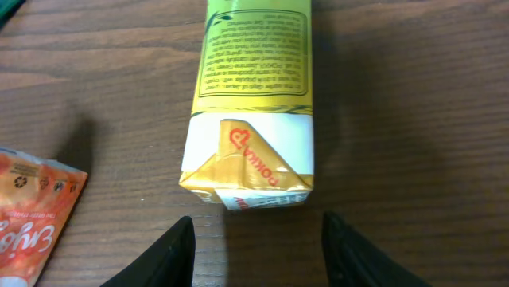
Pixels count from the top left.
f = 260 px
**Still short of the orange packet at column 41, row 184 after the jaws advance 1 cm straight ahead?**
Yes.

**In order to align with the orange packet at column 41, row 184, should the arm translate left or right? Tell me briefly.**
To reach the orange packet at column 41, row 184, the hand has to go left.

